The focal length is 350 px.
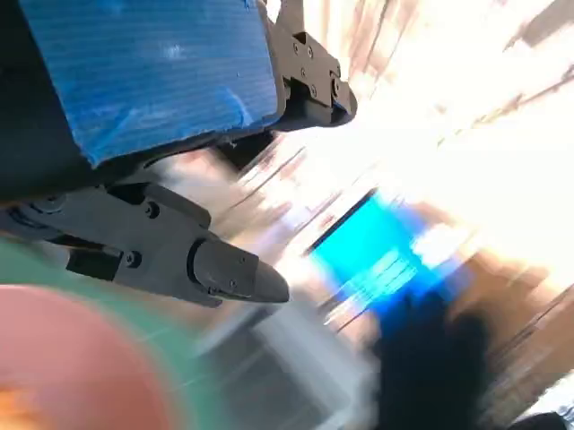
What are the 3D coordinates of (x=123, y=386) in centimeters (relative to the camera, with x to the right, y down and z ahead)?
(-13.5, 14.1, 29.0)

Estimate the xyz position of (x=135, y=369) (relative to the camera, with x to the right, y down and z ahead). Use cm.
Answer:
(-12.8, 13.0, 29.7)

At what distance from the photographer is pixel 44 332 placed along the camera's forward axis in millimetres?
266

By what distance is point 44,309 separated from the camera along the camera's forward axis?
0.261 metres

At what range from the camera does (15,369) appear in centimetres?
25.9

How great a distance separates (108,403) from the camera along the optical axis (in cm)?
28.6

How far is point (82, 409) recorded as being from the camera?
282mm

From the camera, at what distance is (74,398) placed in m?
0.282

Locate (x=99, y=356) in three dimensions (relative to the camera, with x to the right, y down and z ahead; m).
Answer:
(-0.156, 0.117, 0.291)

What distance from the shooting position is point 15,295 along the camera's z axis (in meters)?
0.242

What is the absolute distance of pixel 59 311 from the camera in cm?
26.8

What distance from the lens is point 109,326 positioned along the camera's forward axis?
0.298 meters
